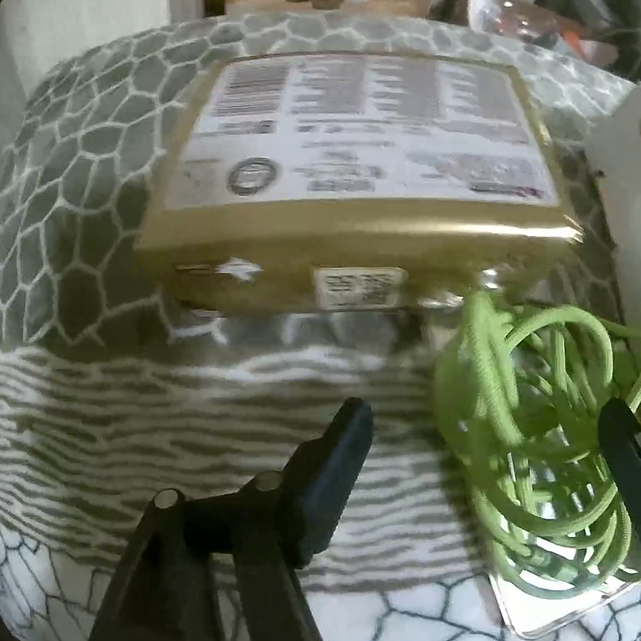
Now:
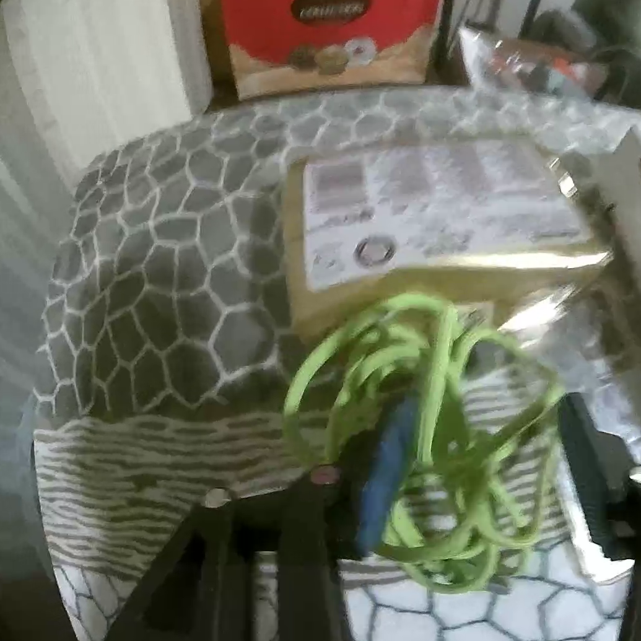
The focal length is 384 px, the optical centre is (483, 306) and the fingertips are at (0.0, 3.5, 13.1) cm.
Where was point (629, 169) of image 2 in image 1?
[628, 131]
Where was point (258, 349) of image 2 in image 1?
[144, 283]
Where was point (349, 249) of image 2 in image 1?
[227, 165]
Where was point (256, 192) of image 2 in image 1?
[188, 103]
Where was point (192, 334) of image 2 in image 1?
[86, 258]
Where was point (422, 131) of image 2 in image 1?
[386, 49]
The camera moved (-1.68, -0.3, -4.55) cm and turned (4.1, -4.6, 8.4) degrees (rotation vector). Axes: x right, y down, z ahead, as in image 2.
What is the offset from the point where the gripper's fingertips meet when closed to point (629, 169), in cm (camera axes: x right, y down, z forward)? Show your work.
Same point in image 1: (628, 131)
Lens distortion: too large to triangulate
Estimated depth ≈ 22.7 cm
Right of the camera ≈ 9.6 cm
Down from the camera ≈ -9.0 cm
Offset = (right, down, depth) - fingertips = (9.6, -9.0, 22.7) - (0.0, 3.5, 13.1) = (9.6, -12.5, 9.6) cm
Between the fingers? no
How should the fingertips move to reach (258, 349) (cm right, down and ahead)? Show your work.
Same point in image 1: (144, 283)
Lens distortion: too large to triangulate
Estimated depth ≈ 16.5 cm
Right of the camera ≈ -11.1 cm
Down from the camera ≈ 2.1 cm
Offset = (right, down, depth) - fingertips = (-11.1, 2.1, 16.5) - (0.0, 3.5, 13.1) = (-11.1, -1.4, 3.4) cm
Between the fingers? no
